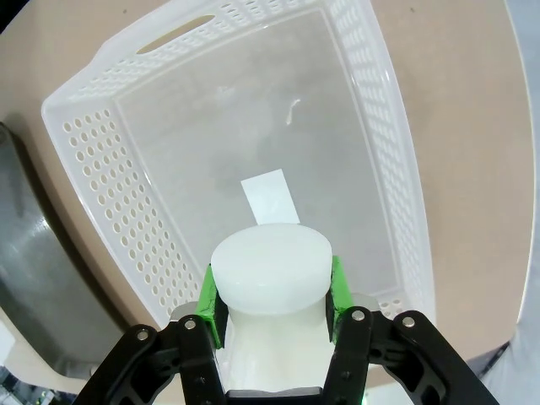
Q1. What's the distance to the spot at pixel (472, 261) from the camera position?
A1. 10.1 inches.

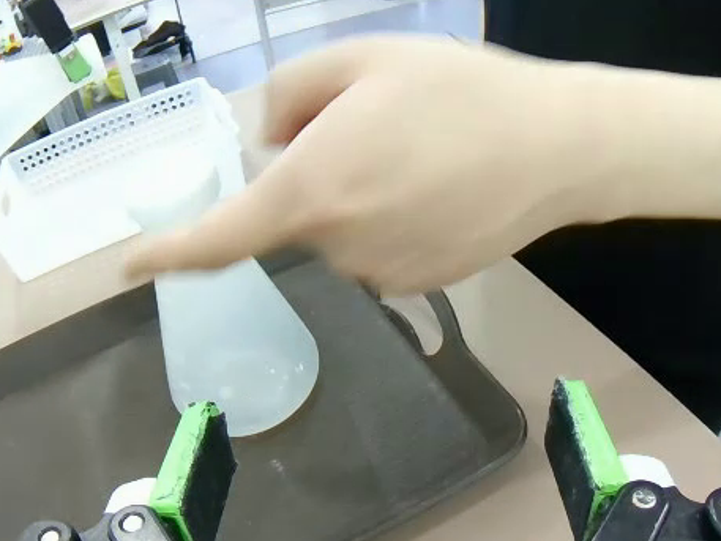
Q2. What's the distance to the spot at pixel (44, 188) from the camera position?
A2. 26.4 inches.

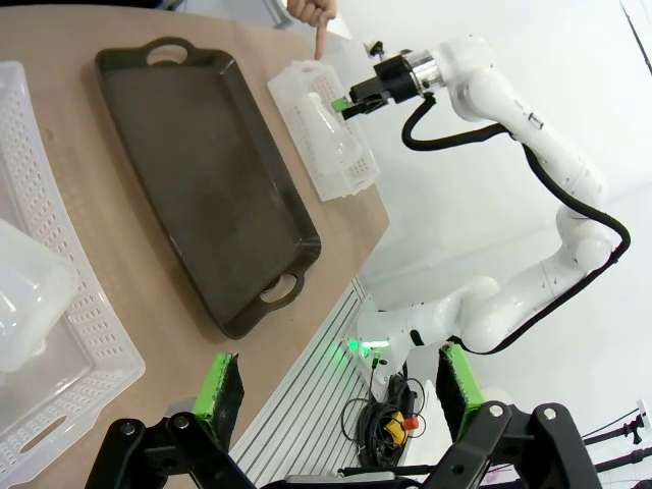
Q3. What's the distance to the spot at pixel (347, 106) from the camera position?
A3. 26.8 inches.

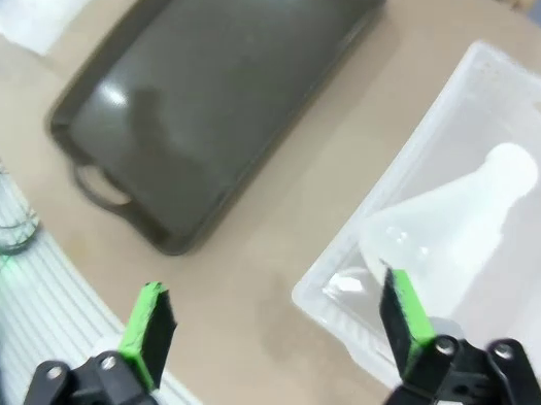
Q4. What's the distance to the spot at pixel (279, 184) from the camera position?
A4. 14.9 inches.

